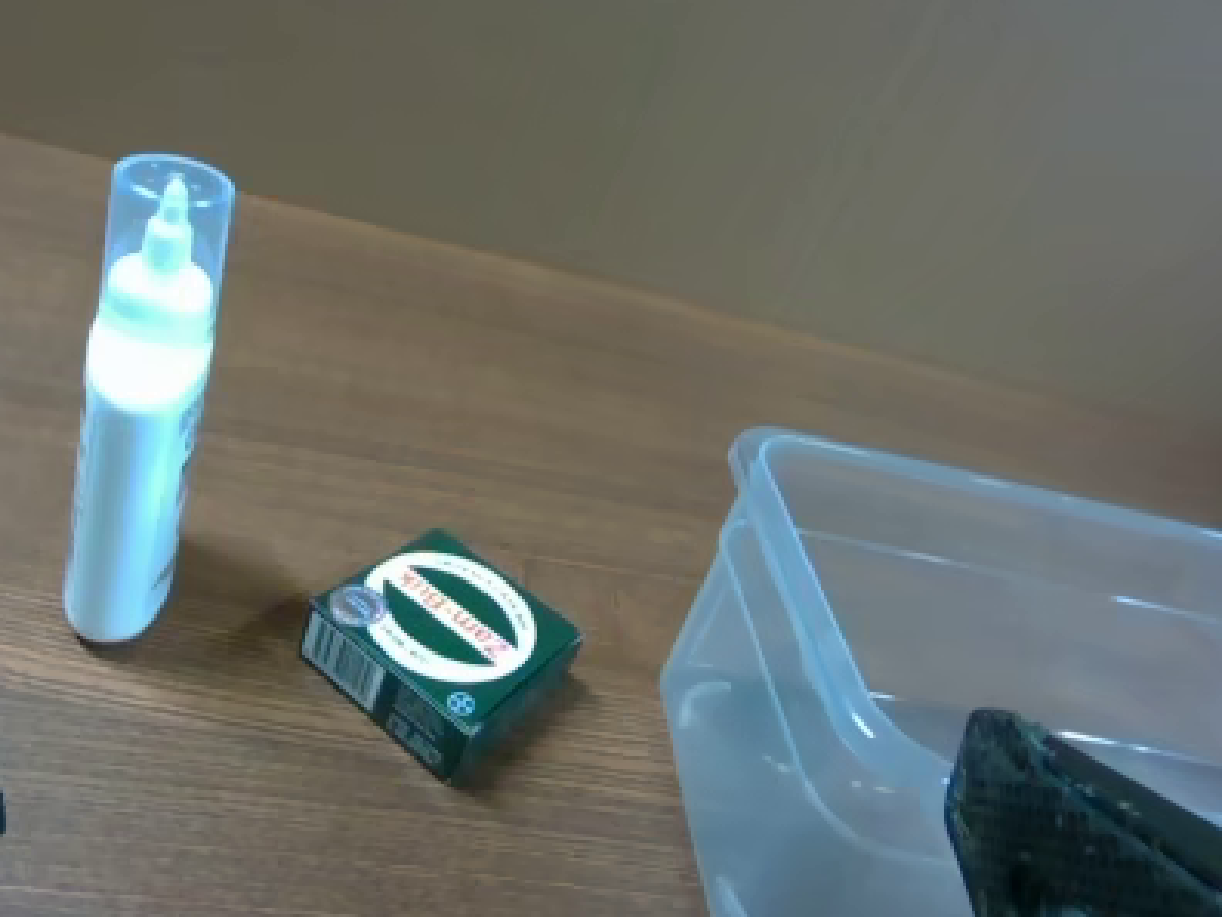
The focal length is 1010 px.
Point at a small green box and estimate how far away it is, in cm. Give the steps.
Pixel: (445, 649)
Edge pixels: (362, 573), (523, 717)
Size in the image = √((523 - 362)² + (717 - 573)²) = 216 px
True size ≈ 6.6 cm
Distance = focal length × true size / size in the image = 1010 × 6.6 / 216 = 30.9 cm
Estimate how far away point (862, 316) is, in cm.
65.1
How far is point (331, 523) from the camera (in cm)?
37.1
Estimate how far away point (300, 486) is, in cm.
38.3
